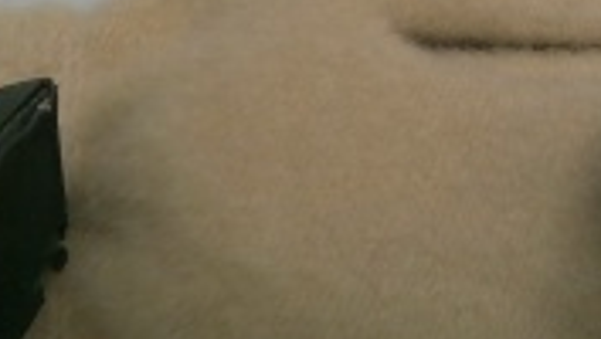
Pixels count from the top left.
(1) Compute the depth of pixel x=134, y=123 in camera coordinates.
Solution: About 9.3 cm
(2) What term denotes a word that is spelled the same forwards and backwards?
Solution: A palindrome.
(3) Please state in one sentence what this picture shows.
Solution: The picture shows a blurry close view of a soft-looking beige surface, with a dark object at the left edge.
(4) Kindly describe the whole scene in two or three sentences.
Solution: A plain, beige, soft-looking surface fills most of the view. A dark, angular object enters from the left edge, and a dark line resembling a fold or edge runs along the upper right. A small pale patch is visible in the upper left corner, and the image is blurry overall.
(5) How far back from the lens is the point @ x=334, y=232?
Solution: About 8.7 cm
